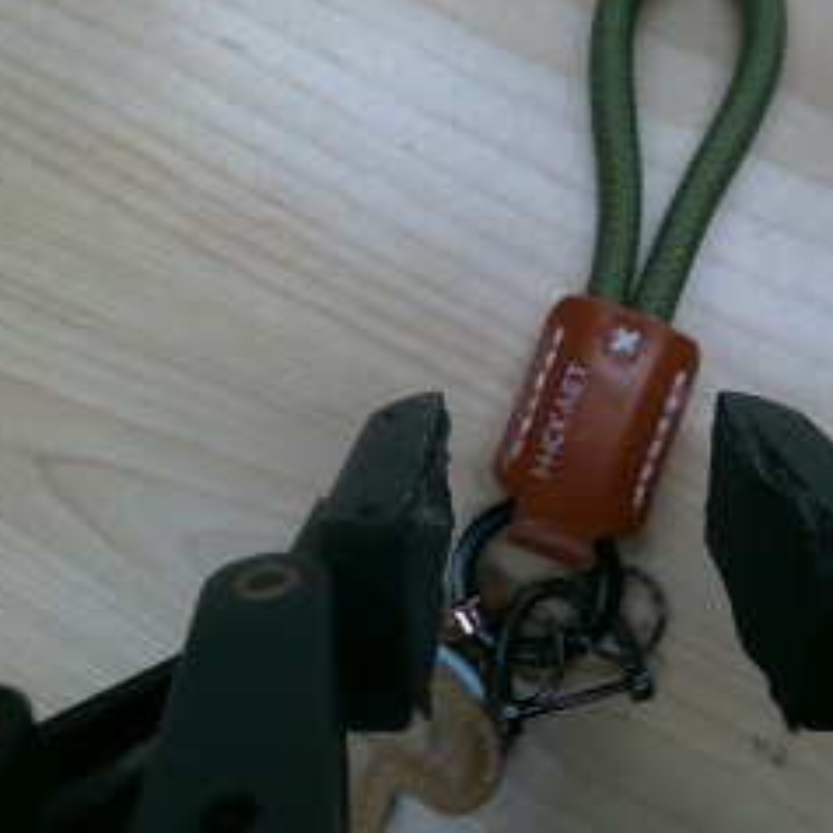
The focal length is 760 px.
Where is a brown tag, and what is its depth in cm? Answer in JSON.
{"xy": [607, 390], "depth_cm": 11.4}
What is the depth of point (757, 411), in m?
0.093
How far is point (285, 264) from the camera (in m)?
0.130
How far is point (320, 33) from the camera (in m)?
0.130
